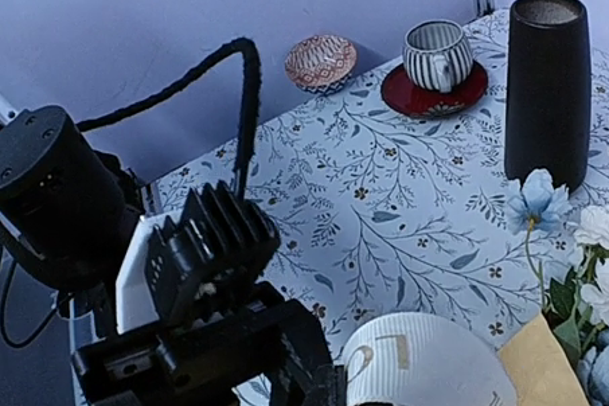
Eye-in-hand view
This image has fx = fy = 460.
Would the right arm have the shorter reach to the blue bloom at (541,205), if arms stood at the photo's left and right edges? Answer: yes
Measuring each object's horizontal distance from the right edge of the image, which is farther, the white mug or the vase? Answer: the white mug
If the white mug and the vase were packed into a tray keeping their left-to-right order from the photo, which end would the white mug go in, right or left? Answer: left
Would the lens need a longer focus distance for the white mug than for the vase? Answer: yes
In a depth image where larger numbers mean farther from the camera, which would have the larger value, the white mug or the vase? Answer: the white mug
